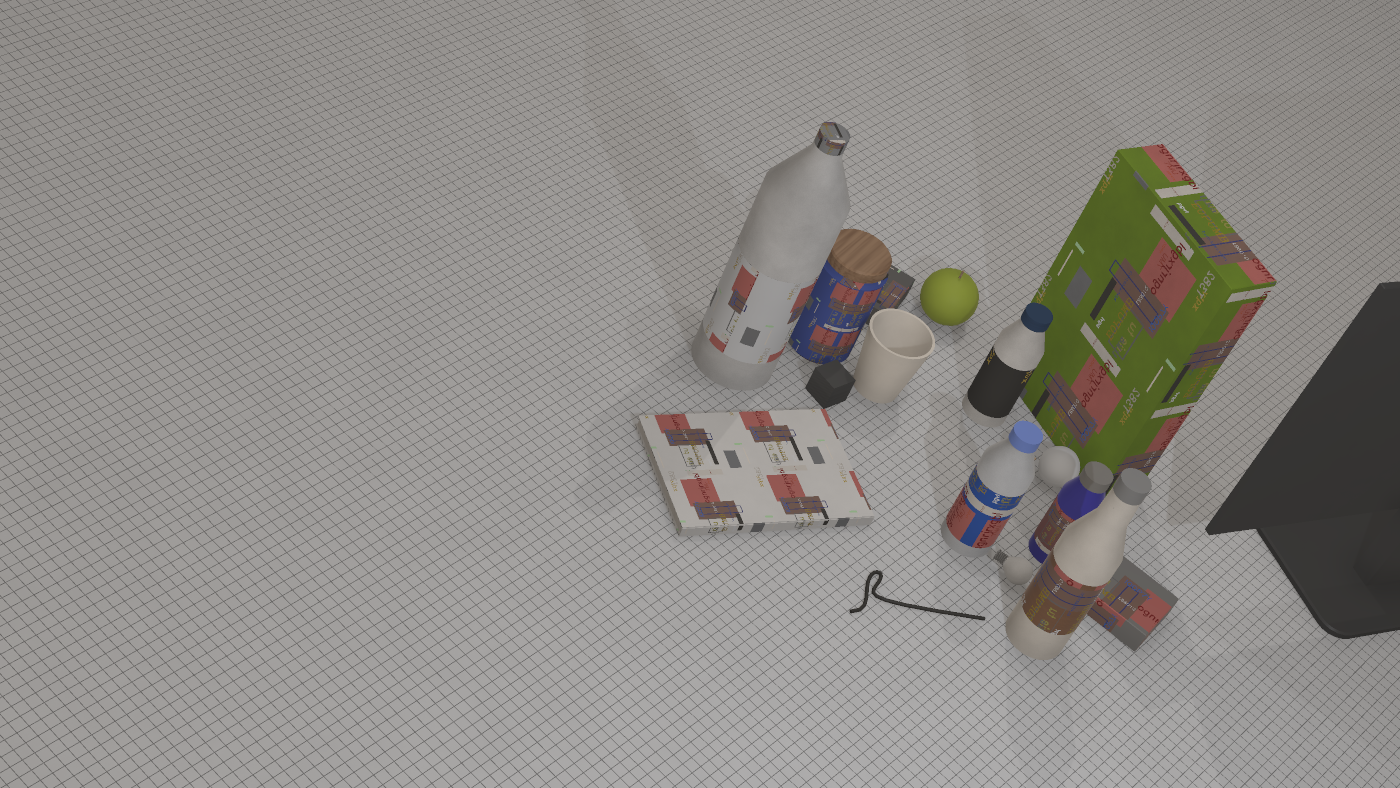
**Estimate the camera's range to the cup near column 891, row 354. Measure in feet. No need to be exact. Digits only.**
8

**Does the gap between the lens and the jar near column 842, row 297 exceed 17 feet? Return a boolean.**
False

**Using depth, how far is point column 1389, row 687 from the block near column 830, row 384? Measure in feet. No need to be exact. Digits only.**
2

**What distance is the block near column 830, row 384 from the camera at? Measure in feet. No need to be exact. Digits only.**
8

